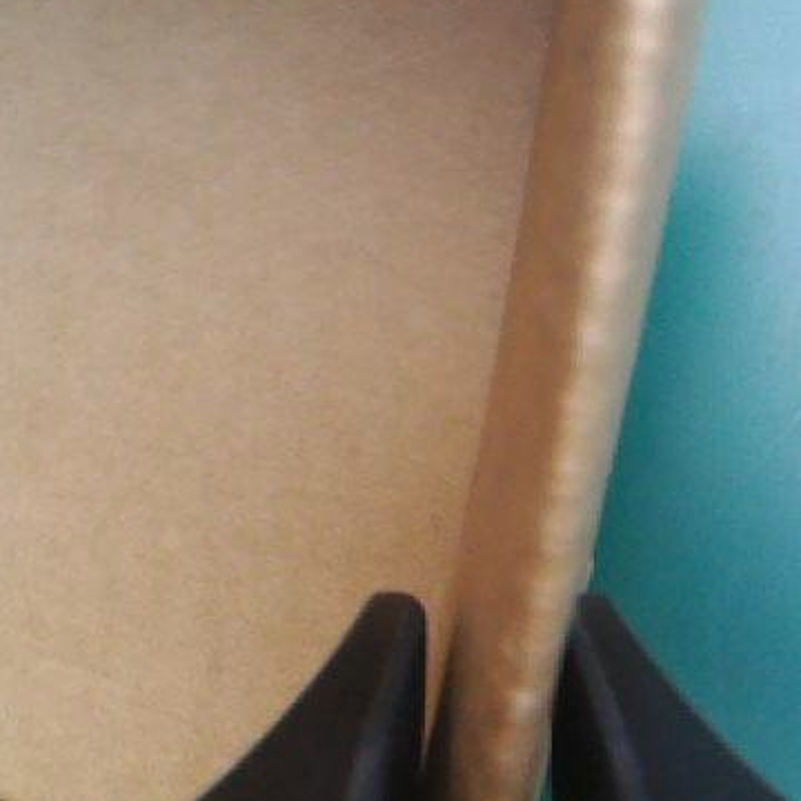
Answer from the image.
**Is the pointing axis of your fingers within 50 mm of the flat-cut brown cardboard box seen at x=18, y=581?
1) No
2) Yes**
1

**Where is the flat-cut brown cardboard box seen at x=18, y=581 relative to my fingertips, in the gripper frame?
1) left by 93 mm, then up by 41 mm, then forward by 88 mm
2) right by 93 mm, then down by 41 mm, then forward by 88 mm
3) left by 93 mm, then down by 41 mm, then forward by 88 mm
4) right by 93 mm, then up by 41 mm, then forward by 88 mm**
3

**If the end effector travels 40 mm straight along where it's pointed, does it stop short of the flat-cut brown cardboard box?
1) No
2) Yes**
2

